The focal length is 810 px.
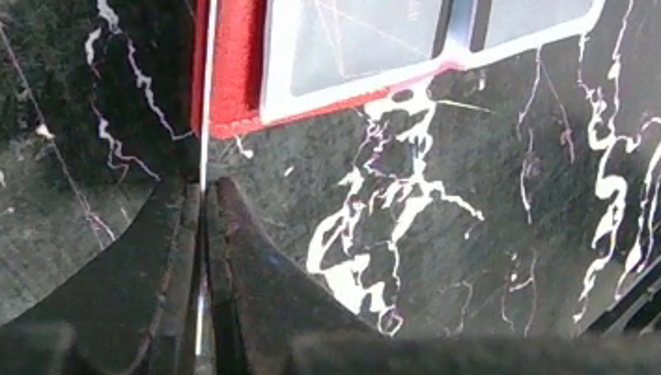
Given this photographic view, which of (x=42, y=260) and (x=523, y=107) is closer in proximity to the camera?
(x=42, y=260)

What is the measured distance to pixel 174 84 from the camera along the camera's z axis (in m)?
0.175

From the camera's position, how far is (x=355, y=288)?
27.2 centimetres

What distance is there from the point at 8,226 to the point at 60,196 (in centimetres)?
1.2

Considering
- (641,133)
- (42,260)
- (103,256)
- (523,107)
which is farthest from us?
(641,133)

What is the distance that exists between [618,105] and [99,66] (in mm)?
247

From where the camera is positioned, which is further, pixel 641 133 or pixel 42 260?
pixel 641 133

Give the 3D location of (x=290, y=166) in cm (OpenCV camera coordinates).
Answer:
(-1.1, -0.6, 21.8)

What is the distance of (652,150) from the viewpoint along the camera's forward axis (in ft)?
1.294

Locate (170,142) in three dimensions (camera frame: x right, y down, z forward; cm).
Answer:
(-3.7, -1.0, 18.3)

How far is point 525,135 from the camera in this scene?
0.988ft

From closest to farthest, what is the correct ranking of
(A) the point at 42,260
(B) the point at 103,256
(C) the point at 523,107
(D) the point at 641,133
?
(B) the point at 103,256 → (A) the point at 42,260 → (C) the point at 523,107 → (D) the point at 641,133

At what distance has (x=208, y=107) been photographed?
0.178 metres

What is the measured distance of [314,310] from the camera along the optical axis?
86mm

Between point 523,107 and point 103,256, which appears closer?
point 103,256

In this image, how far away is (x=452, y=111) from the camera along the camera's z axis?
260 millimetres

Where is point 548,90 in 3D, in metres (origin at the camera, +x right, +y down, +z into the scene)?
(0.076, -0.035, 0.297)

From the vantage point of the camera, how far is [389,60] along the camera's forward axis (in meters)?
0.205

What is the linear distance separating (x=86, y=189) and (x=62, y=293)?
0.089m

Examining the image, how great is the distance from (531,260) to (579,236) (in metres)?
0.037

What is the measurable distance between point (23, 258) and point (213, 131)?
0.051 m

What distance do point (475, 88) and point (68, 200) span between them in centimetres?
14.1

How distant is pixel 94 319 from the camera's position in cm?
8.0
